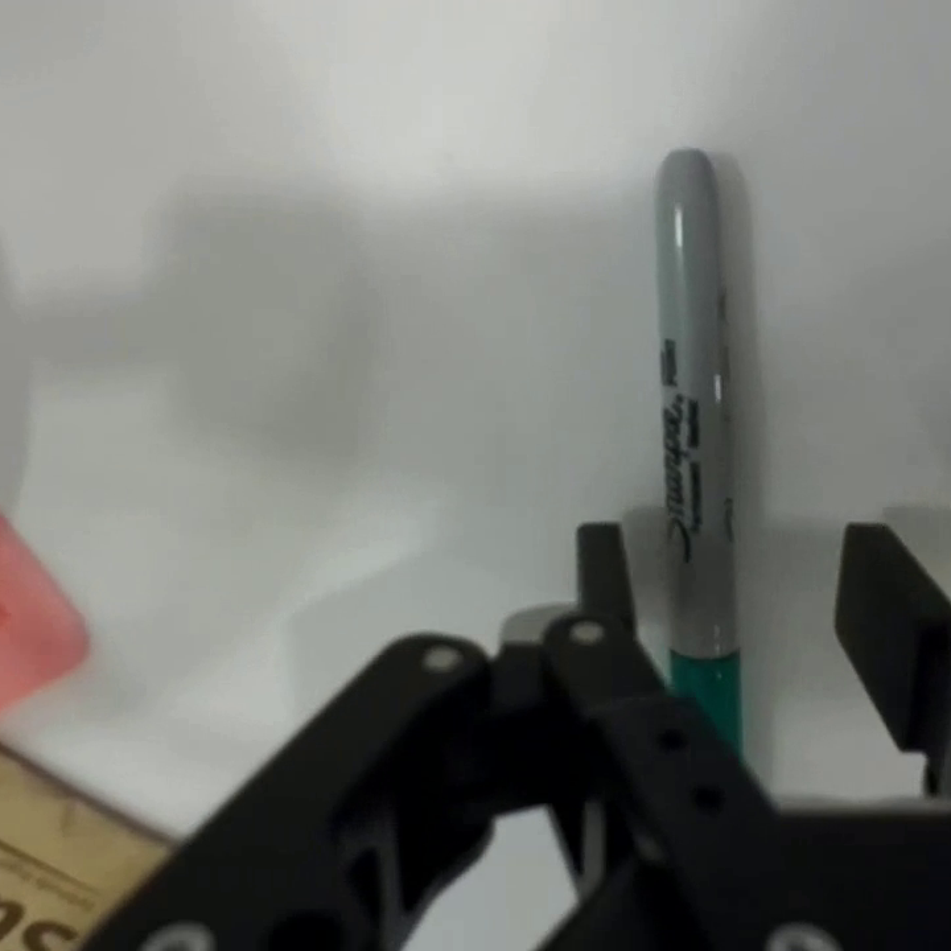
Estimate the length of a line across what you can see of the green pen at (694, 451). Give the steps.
True span ≈ 1.2 cm
Endpoints: (664, 452), (730, 450)
Apparent span = √((730 - 664)² + (452 - 450)²) = 66 px
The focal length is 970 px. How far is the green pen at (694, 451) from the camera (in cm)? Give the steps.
Distance from the camera = focal length × true span / apparent span = 970 × 1.2 / 66 = 17.6 cm
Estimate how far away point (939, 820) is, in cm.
9.4
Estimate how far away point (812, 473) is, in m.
0.18
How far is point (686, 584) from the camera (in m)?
0.18
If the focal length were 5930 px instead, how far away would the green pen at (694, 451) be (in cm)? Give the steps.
Distance from the camera = focal length × true span / apparent span = 5930 × 1.2 / 66 = 107.8 cm
